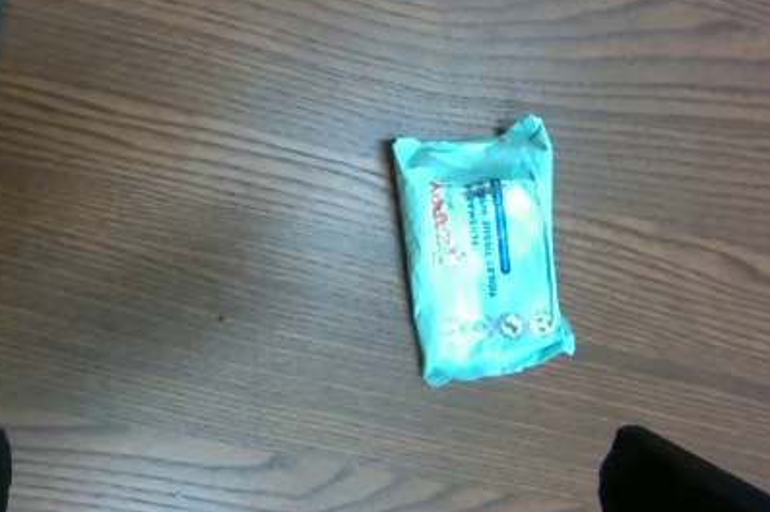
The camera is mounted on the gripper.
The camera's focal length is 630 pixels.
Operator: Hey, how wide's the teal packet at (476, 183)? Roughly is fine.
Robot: 7 cm
